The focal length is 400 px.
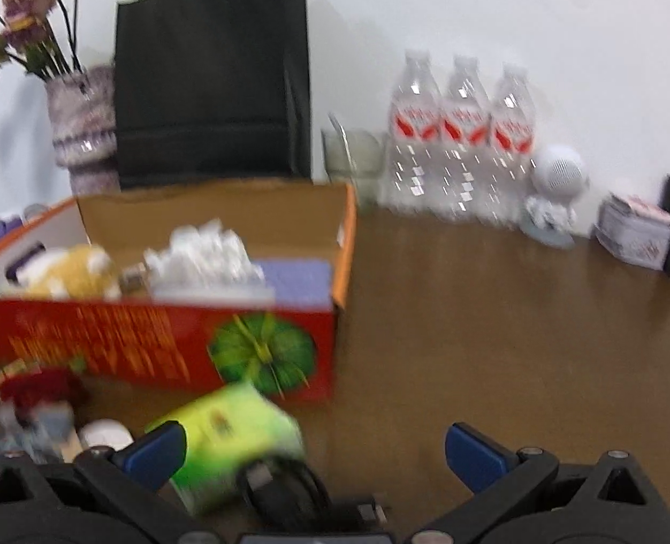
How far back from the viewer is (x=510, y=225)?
20.36 inches

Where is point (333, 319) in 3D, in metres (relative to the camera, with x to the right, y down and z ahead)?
(-0.001, 0.022, 0.189)

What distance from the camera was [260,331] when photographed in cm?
19.4

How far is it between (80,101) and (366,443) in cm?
57.0

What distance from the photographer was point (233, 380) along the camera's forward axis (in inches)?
8.39

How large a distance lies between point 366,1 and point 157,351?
0.505 metres

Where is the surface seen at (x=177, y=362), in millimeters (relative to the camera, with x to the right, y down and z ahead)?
(-90, 50, 209)

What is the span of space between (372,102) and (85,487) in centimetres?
54.6

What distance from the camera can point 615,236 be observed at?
466 mm

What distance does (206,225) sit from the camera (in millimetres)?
413

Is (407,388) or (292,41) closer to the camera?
(407,388)

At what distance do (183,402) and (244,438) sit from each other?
0.066 metres

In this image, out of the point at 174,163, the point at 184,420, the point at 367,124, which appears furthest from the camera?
the point at 367,124

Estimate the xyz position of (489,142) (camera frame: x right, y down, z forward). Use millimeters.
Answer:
(196, -171, 466)

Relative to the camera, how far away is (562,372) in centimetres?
25.1

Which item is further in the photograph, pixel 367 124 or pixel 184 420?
pixel 367 124

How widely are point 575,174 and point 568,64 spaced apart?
169 millimetres

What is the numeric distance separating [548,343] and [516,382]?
2.53 inches

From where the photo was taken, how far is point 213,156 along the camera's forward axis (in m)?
0.472

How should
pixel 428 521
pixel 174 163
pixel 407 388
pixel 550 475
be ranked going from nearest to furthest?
pixel 550 475, pixel 428 521, pixel 407 388, pixel 174 163

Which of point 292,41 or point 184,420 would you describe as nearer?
point 184,420

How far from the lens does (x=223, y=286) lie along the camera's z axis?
0.262 meters

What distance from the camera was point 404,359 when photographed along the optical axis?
0.263 m
